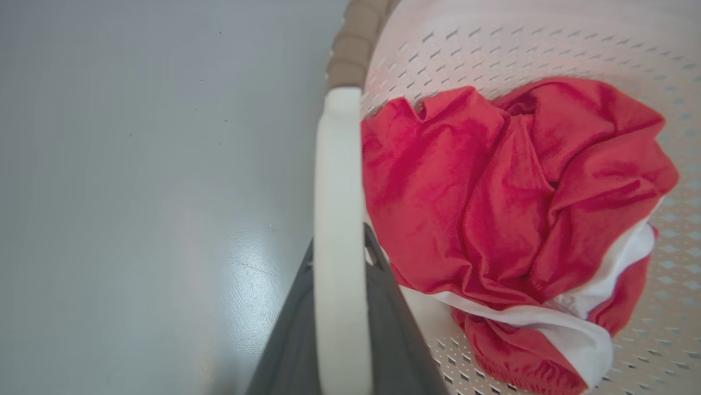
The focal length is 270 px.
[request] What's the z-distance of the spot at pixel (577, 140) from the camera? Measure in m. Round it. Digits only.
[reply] 0.16
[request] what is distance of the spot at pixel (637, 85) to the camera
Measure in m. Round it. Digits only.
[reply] 0.16
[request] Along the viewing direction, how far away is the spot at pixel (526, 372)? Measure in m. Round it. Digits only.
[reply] 0.14
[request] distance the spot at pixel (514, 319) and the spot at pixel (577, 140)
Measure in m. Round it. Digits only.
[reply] 0.11
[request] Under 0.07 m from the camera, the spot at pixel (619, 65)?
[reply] No
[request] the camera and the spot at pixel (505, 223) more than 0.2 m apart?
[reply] No
